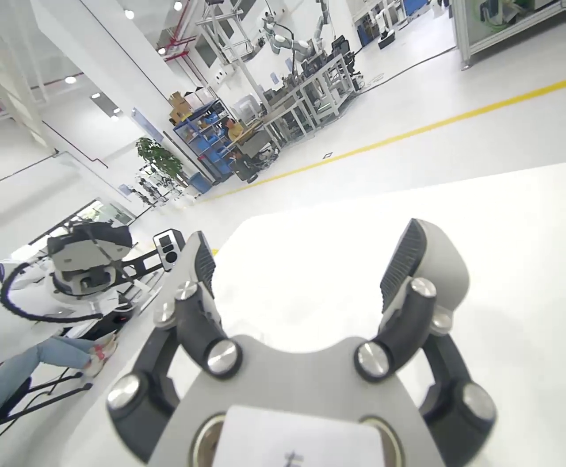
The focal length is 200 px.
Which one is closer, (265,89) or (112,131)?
(265,89)

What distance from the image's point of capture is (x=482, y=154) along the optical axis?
1.23 meters

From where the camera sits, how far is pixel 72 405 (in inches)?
62.77

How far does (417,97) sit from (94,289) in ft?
10.00

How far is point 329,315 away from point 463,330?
0.461 feet

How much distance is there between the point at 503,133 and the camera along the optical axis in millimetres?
1253

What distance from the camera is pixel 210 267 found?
108 mm

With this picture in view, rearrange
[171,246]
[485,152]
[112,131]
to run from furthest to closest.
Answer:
[112,131] → [485,152] → [171,246]

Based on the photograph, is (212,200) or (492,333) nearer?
(492,333)

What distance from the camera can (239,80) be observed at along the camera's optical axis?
4633 mm

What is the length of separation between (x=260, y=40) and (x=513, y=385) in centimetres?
511.6

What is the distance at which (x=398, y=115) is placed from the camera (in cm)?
226.5

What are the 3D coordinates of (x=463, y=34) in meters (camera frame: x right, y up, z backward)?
(1.671, 1.879, -2.003)

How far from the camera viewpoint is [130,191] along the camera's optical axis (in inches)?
218.77

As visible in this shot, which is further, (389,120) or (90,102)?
(90,102)

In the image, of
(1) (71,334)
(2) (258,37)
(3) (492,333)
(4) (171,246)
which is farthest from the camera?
(2) (258,37)

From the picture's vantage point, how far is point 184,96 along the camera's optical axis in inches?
176.07

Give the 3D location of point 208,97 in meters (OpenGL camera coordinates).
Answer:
(-2.222, 2.924, -4.771)

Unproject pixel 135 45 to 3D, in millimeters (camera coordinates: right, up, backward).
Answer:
(-3456, 3617, -4119)

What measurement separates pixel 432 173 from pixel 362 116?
1946mm

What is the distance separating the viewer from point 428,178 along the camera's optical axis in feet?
4.41

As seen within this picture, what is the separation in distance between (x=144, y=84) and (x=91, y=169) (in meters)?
2.66

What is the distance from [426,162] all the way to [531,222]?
4.902 feet
